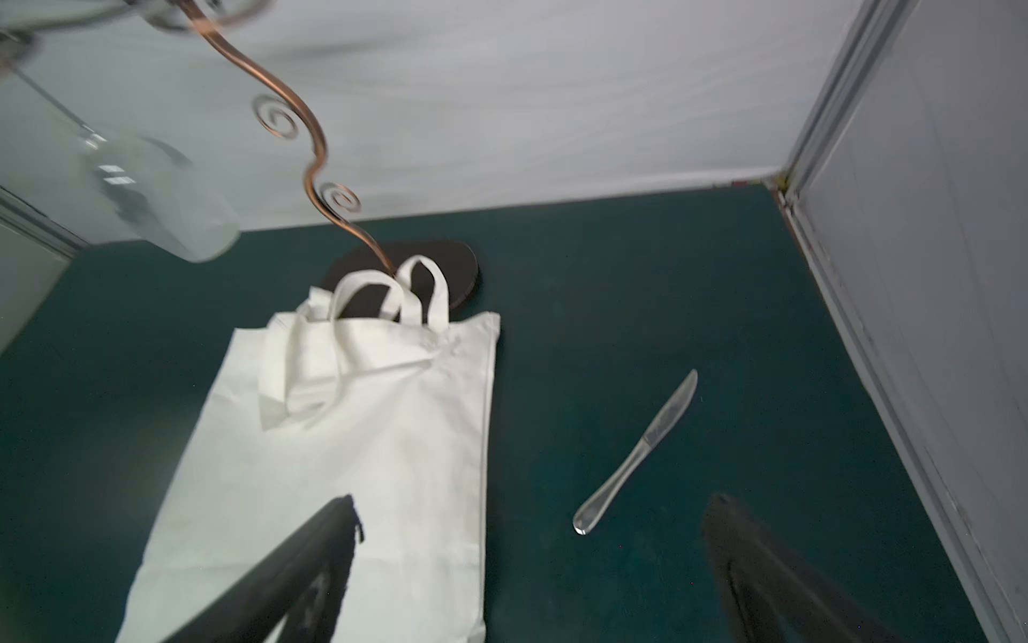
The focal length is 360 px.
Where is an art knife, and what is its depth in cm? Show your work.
Position in the image: (638, 450)
Edge pixels: (575, 531), (697, 377)
Apparent span = √((697 - 575)² + (531 - 377)²) = 196 px
Physical span ≈ 19.4 cm
Depth = focal length · physical span / apparent span = 360 · 19.4 / 196 = 35.6 cm
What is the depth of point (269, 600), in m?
0.066
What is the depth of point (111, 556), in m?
0.371
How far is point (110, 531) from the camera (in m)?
0.385
